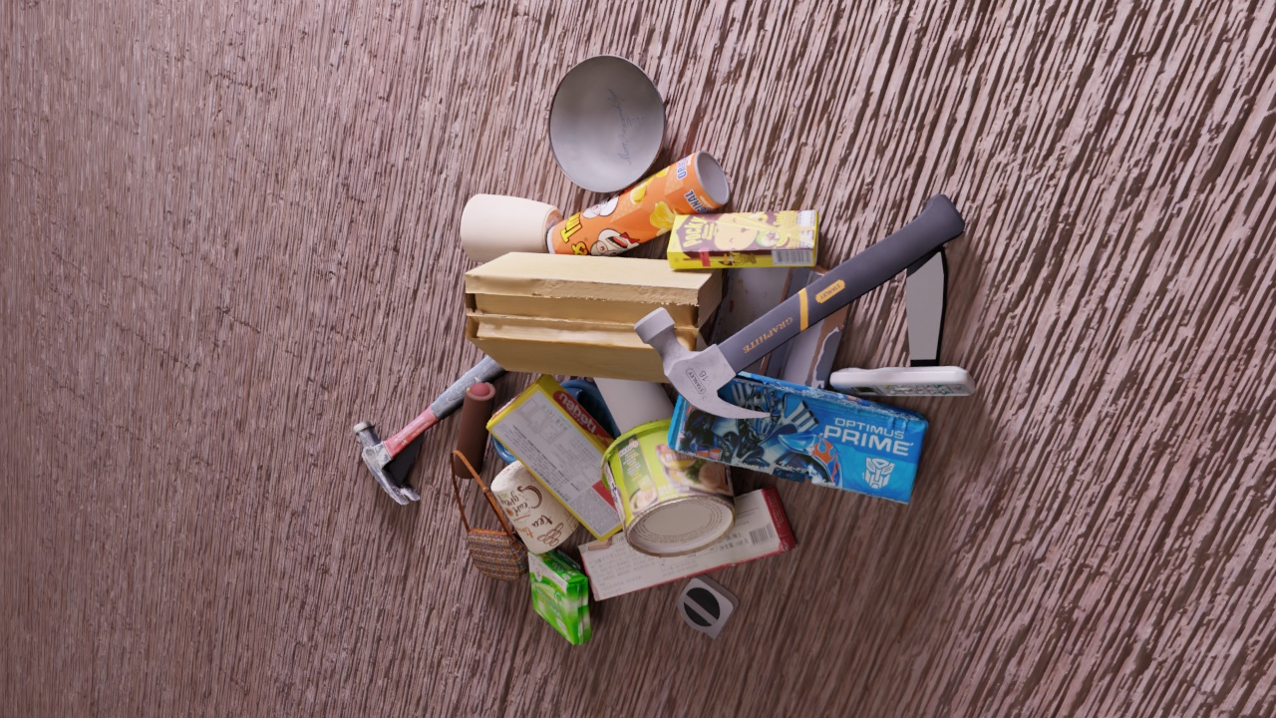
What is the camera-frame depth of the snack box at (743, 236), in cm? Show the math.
Edge pixels: (668, 242), (818, 238)
Physical span parallel to the image plane: about 15.3 cm
Span in pixels = sqrt((818 - 668)^2 + (242 - 238)^2) = 150 px
Focal length: about 910 px
Depth = focal length * physical span / span in pixels = 910 * 15.3 / 150 = 92.8 cm
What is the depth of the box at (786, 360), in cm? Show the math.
Edge pixels: (713, 328), (845, 326)
Physical span parallel to the image plane: about 14.0 cm
Span in pixels = sqrt((845 - 713)^2 + (328 - 326)^2) = 132 px
Depth = focal length * physical span / span in pixels = 910 * 14.0 / 132 = 96.5 cm
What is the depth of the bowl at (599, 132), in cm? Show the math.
Edge pixels: (606, 55), (606, 193)
Physical span parallel to the image plane: about 15.3 cm
Span in pixels = 193 - 55 = 138 px
Depth = focal length * physical span / span in pixels = 910 * 15.3 / 138 = 100.9 cm
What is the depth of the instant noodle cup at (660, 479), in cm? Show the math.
Edge pixels: (667, 419), (667, 556)
Physical span parallel to the image plane: about 14.5 cm
Span in pixels = 556 - 419 = 137 px
Depth = focal length * physical span / span in pixels = 910 * 14.5 / 137 = 96.3 cm
